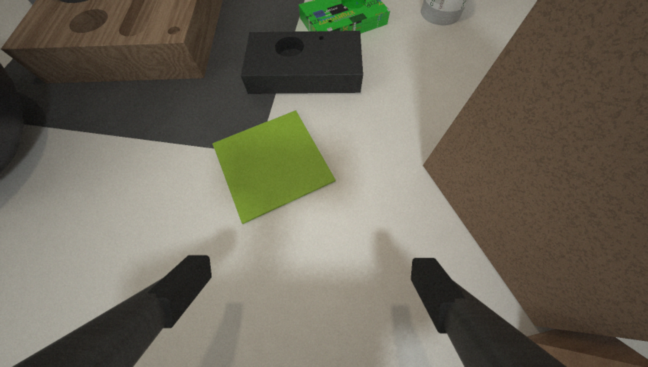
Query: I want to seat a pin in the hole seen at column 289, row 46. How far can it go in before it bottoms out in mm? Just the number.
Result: 13
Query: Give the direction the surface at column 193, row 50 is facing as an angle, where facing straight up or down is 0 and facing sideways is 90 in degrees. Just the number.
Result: 90
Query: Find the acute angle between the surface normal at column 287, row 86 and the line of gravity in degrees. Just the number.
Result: 90
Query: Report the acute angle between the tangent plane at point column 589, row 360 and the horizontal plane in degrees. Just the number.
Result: 90
